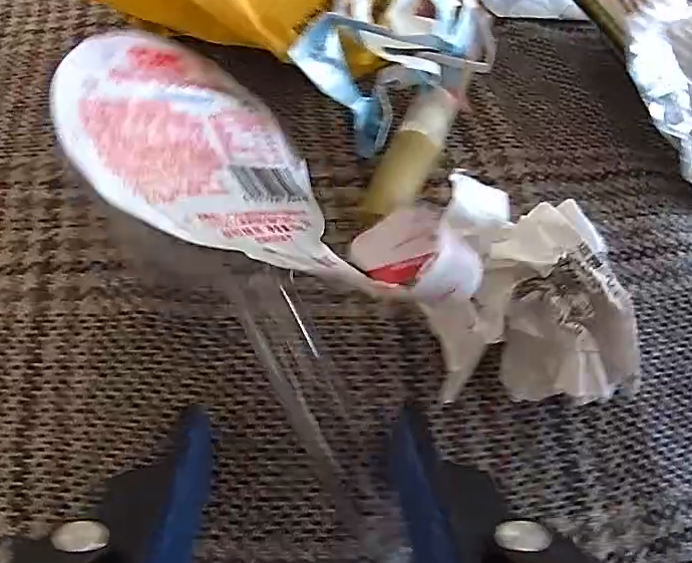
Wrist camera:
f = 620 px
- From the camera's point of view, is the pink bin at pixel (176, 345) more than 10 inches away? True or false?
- I can't find the pink bin in this picture.
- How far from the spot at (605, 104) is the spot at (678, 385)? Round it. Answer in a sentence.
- The spot at (678, 385) and the spot at (605, 104) are 4 inches apart.
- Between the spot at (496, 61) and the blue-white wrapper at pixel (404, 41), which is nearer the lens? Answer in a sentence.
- The nearer to the camera, of the blue-white wrapper at pixel (404, 41) and the spot at (496, 61), is the blue-white wrapper at pixel (404, 41).
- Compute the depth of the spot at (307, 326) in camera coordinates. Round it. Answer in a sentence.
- In camera coordinates, the spot at (307, 326) has a depth of 6 inches.
